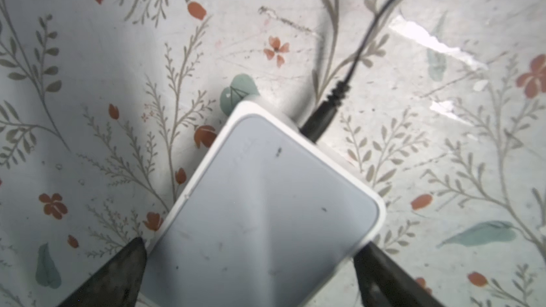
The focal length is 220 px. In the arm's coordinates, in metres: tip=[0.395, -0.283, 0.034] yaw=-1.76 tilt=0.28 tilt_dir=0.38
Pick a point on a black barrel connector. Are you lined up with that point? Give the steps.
Black barrel connector: pixel (319, 121)
Where the gripper would land: (247, 251)
Offset right in the image: about 0.029 m
Offset up in the image: about 0.050 m
Image right, in the arm's axes = (cos(yaw), sin(yaw)) = (cos(-1.76), sin(-1.76)) = (-0.188, -0.982)
Image up, in the arm's axes = (-sin(yaw), cos(yaw)) = (0.982, -0.188)
Move = offset right * image right + offset up * image up = 0.029 * (-0.188, -0.982) + 0.050 * (0.982, -0.188) = (0.044, -0.038) m
Goal = tip + move = (0.395, -0.283) + (0.044, -0.038) = (0.439, -0.321) m
Distance to move = sqrt(0.044^2 + (-0.038)^2) = 0.058 m
Lined up (within 0.02 m)? 0.058 >= 0.02, so no
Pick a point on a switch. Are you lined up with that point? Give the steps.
Switch: pixel (262, 199)
Where the gripper would land: (247, 251)
Offset right in the image: about 0.006 m
Offset up in the image: about 0.026 m
Image right, in the arm's axes = (cos(yaw), sin(yaw)) = (cos(-1.76), sin(-1.76)) = (-0.188, -0.982)
Image up, in the arm's axes = (-sin(yaw), cos(yaw)) = (0.982, -0.188)
Move = offset right * image right + offset up * image up = 0.006 * (-0.188, -0.982) + 0.026 * (0.982, -0.188) = (0.024, -0.011) m
Goal = tip + move = (0.395, -0.283) + (0.024, -0.011) = (0.419, -0.294) m
Distance to move = sqrt(0.024^2 + (-0.011)^2) = 0.026 m
Lined up (within 0.02 m)? 0.026 >= 0.02, so no
